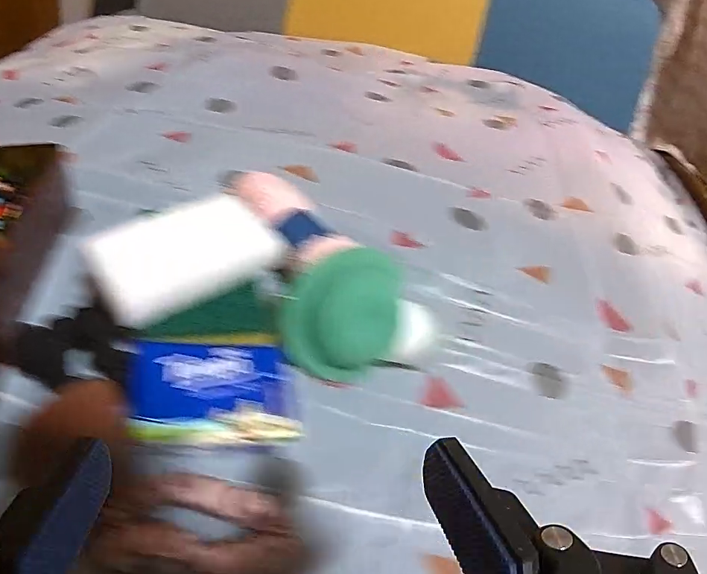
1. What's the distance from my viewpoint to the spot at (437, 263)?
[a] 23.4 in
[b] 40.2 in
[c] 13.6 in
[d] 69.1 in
[c] 13.6 in
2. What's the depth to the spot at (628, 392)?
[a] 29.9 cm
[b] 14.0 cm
[a] 29.9 cm
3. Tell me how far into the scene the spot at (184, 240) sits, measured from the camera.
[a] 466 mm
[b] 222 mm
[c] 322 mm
[b] 222 mm
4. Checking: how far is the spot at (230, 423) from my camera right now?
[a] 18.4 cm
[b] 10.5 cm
[a] 18.4 cm
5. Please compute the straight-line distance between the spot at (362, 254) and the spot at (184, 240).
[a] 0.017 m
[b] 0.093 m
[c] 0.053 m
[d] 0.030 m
[b] 0.093 m
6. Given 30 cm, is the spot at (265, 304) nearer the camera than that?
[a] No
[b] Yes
[b] Yes
